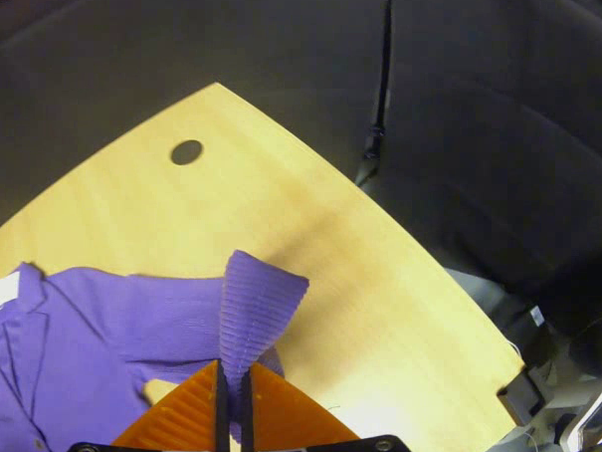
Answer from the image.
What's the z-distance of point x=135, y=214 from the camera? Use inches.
16.1 inches.

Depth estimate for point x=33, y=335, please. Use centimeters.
29.9 centimeters.

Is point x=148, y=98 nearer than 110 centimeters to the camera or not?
Yes.

